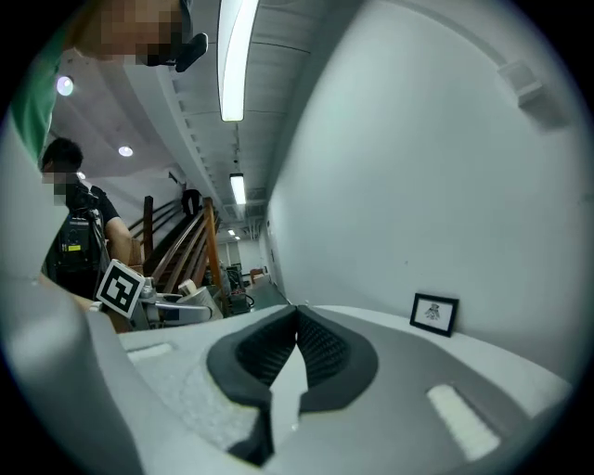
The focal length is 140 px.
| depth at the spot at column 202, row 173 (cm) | 183 |
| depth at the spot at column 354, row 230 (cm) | 68 |
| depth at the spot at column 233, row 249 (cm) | 441 |
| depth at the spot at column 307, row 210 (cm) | 119 |
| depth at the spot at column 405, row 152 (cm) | 36 |
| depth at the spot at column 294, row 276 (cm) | 190 |
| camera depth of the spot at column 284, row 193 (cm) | 181 |
